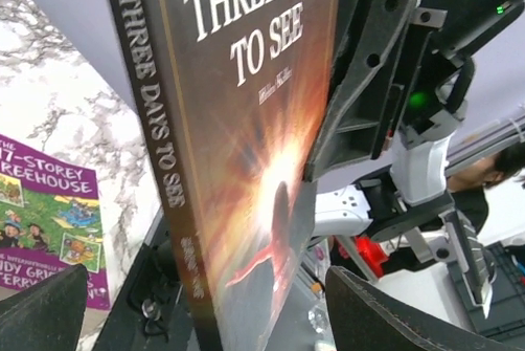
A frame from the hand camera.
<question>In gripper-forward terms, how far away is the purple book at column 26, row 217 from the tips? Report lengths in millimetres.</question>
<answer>Around 164mm</answer>
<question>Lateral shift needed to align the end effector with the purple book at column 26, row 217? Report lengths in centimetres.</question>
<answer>Left: 17.5cm</answer>
